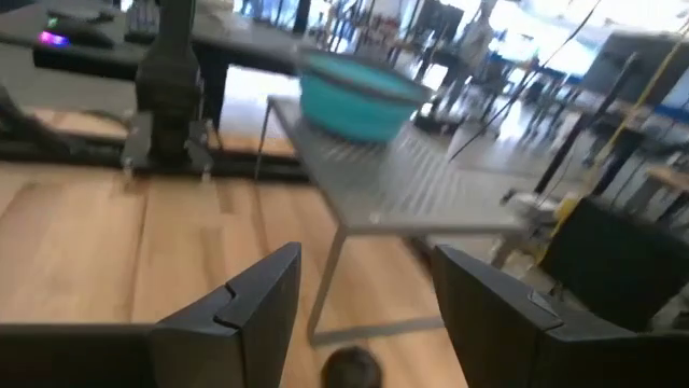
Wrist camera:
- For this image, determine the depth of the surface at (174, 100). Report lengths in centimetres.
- Roughly 47.4 cm.
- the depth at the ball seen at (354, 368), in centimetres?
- Roughly 29.7 cm from the viewpoint.
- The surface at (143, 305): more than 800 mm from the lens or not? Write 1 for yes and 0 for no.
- 0
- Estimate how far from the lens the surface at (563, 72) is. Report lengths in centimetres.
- Close to 379.7 cm.
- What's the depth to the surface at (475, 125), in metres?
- It's roughly 4.587 m from the lens.
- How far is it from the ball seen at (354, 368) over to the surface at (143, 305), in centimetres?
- Straight line: 21.1 cm.
